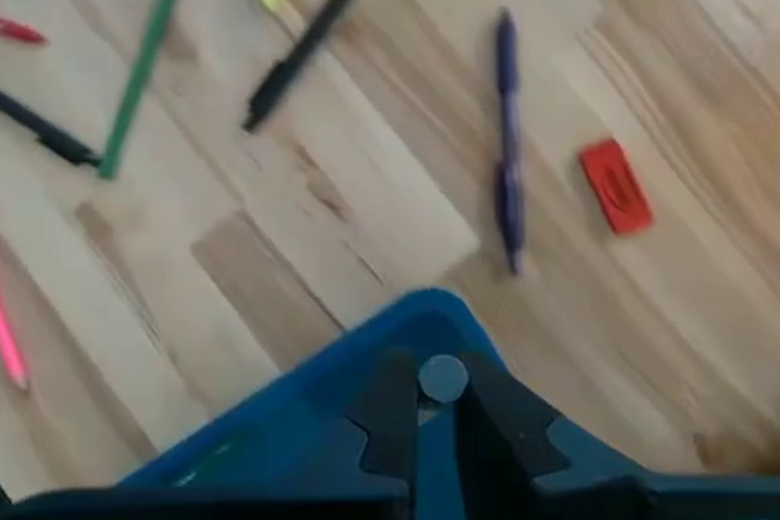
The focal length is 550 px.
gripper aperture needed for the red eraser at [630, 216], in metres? 0.022
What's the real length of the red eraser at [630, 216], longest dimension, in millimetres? 49
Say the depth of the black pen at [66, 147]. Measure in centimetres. 31.6
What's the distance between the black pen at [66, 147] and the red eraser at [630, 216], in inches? 12.5
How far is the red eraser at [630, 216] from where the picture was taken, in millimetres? 281
